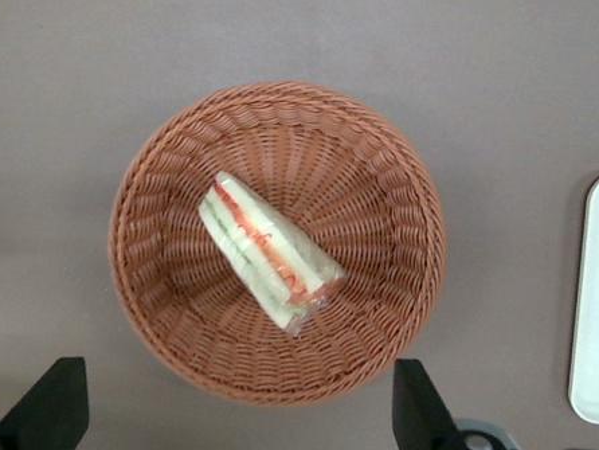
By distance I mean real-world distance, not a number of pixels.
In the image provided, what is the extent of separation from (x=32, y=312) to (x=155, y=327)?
0.144 metres

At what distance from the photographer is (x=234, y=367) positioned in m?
0.501

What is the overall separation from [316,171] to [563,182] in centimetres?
23.9

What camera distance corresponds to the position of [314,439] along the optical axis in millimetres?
561

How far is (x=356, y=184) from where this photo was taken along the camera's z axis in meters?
0.484

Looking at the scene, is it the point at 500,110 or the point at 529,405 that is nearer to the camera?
the point at 500,110

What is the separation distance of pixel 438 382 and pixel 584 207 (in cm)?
22.6

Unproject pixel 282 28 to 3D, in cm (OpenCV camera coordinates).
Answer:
(-1.5, -17.8, 46.3)

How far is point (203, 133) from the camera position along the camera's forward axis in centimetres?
44.8

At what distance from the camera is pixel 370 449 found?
56.5cm

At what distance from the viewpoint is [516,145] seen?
0.494m

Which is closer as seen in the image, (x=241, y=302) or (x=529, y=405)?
(x=241, y=302)

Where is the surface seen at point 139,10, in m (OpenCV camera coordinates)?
(-0.145, -0.194, 0.456)

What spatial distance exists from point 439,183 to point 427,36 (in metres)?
0.136

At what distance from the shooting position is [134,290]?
0.466 metres

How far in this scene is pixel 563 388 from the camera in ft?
1.818

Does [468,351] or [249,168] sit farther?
[468,351]

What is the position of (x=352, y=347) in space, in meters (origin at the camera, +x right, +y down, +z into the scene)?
(0.050, 0.115, 0.503)

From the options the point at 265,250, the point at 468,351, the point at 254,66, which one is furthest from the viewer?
the point at 468,351

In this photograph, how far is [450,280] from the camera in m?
0.524

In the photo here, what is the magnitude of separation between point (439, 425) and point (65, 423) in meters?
0.093

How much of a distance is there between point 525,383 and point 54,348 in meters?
0.486

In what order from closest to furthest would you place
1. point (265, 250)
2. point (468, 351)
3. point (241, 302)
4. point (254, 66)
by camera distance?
point (265, 250) → point (254, 66) → point (241, 302) → point (468, 351)
